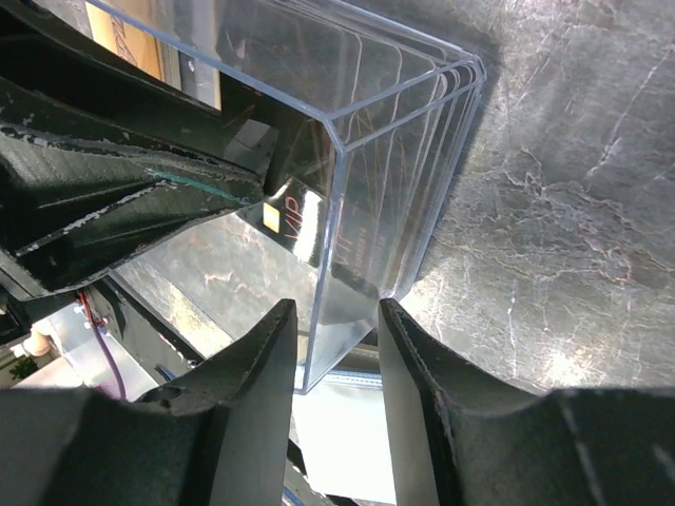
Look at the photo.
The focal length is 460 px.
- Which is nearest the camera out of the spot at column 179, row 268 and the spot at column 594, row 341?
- Comparing the spot at column 179, row 268 with the spot at column 594, row 341, the nearer to the camera is the spot at column 594, row 341.
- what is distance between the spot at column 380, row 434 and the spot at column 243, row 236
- The actual distance between the spot at column 380, row 434 and the spot at column 243, row 236 is close to 12.1 cm.
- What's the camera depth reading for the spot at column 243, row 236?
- In this image, the depth of the spot at column 243, row 236 is roughly 24.4 cm.
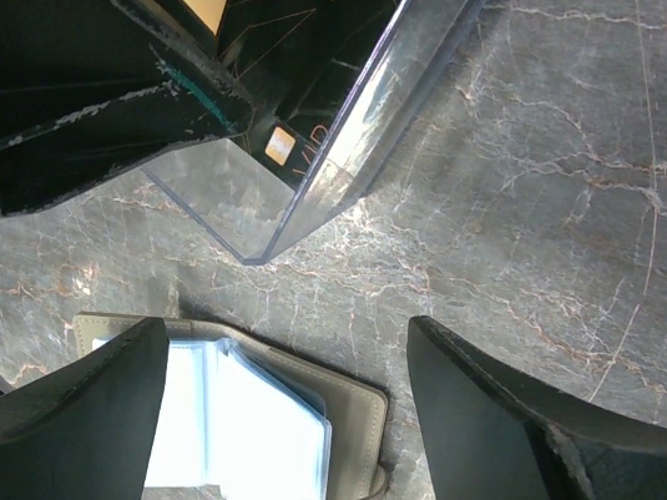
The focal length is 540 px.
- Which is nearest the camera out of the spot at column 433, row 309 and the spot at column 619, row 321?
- Comparing the spot at column 433, row 309 with the spot at column 619, row 321, the nearer to the camera is the spot at column 619, row 321.
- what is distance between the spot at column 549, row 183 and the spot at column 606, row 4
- The actual distance between the spot at column 549, row 183 and the spot at column 606, row 4 is close to 4.9 cm.
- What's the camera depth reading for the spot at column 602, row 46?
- In this image, the depth of the spot at column 602, row 46 is roughly 14.9 cm.
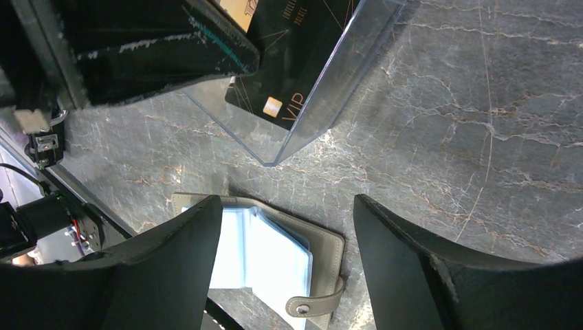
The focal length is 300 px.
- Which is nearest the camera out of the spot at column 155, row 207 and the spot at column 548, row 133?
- Comparing the spot at column 155, row 207 with the spot at column 548, row 133, the nearer to the camera is the spot at column 548, row 133.
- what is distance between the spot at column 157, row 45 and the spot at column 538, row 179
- The actual distance between the spot at column 157, row 45 and the spot at column 538, row 179 is close to 18.6 cm.
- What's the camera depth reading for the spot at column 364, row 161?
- In this image, the depth of the spot at column 364, row 161 is roughly 19.1 cm.
